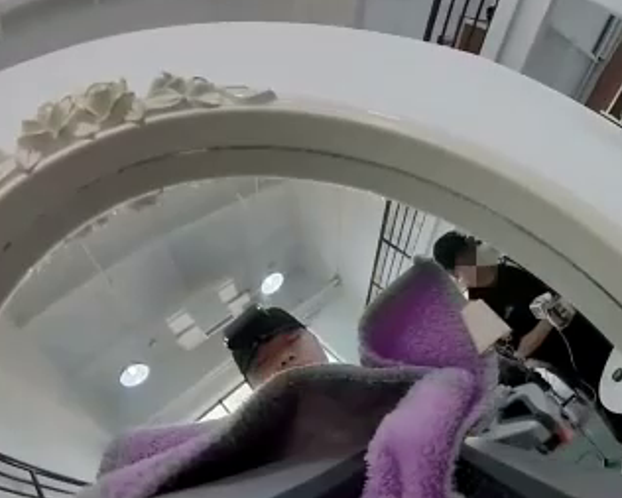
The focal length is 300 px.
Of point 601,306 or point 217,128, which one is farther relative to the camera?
point 217,128

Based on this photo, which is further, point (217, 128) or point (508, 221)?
point (217, 128)

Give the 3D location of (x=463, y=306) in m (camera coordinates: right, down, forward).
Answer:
(0.054, 0.020, 0.096)

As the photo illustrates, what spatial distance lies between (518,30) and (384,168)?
10.958ft

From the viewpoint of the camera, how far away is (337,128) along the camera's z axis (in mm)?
246

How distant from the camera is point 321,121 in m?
0.246

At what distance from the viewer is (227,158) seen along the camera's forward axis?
272 millimetres

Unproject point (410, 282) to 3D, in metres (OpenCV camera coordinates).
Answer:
(0.037, 0.012, 0.109)

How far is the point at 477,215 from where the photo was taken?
0.727ft

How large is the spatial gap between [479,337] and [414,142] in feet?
0.597

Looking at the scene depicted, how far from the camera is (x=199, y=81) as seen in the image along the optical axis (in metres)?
0.258

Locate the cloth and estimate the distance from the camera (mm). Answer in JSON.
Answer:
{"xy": [420, 477], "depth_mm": 60}

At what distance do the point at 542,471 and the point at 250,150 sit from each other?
286 millimetres

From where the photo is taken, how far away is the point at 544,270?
0.190m

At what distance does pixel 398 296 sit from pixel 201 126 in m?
0.222

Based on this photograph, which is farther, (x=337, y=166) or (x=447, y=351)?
(x=337, y=166)

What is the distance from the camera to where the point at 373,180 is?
0.857 ft

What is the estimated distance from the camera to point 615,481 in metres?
0.032
